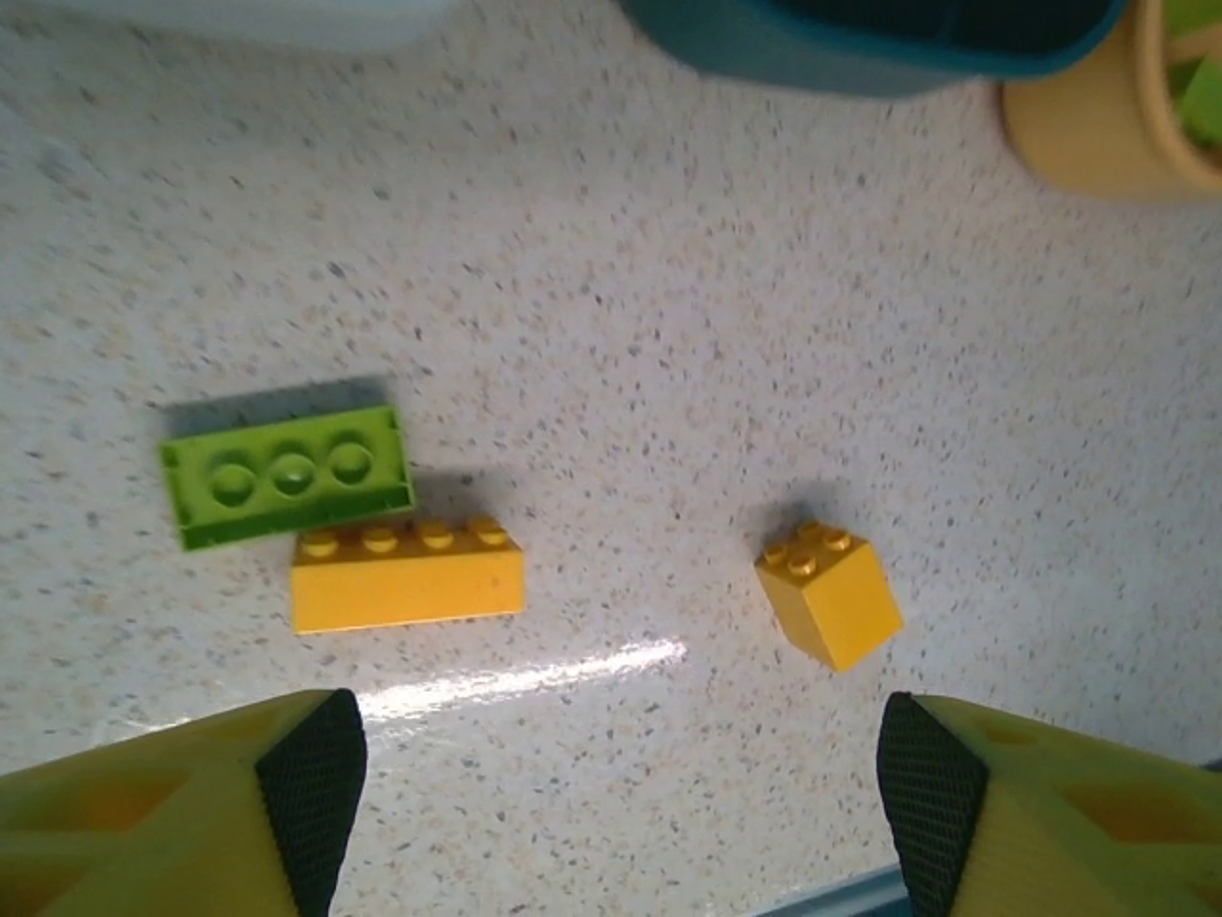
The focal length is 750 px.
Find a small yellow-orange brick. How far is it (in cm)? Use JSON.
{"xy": [827, 595], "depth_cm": 25.6}
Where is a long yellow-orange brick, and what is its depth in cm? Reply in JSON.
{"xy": [405, 575], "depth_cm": 20.5}
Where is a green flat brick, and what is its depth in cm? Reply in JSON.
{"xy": [287, 472], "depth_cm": 21.1}
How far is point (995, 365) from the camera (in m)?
0.31
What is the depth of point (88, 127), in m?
0.19
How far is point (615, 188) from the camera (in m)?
0.24
